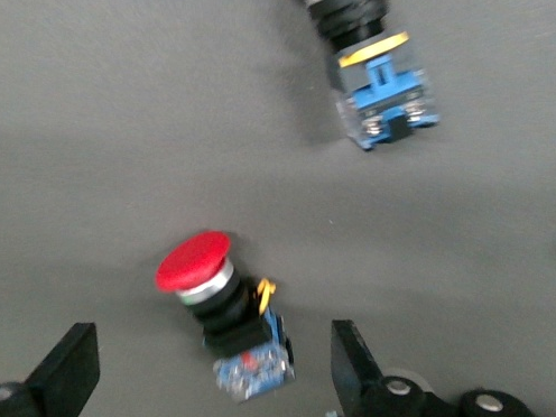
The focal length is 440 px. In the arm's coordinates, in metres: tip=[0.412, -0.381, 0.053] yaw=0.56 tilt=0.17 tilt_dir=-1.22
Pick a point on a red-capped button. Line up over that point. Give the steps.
Red-capped button: at (193, 262)
Going straight down, the gripper lands at: (223, 307)
Gap right in the image ~ -0.012 m
Gap up in the image ~ 0.022 m
Image right, in the arm's axes = (cos(yaw), sin(yaw)) = (cos(0.56), sin(0.56)) = (0.847, 0.531)
Image up, in the arm's axes = (-sin(yaw), cos(yaw)) = (-0.531, 0.847)
Move = gap right * image right + gap up * image up = -0.012 * (0.847, 0.531) + 0.022 * (-0.531, 0.847) = (-0.022, 0.012) m
Goal = tip + move = (0.412, -0.381) + (-0.022, 0.012) = (0.390, -0.369) m
Distance to move = sqrt((-0.022)**2 + 0.012**2) = 0.025 m
Lined up to begin with (within 0.02 m)? 0.025 >= 0.02, so no
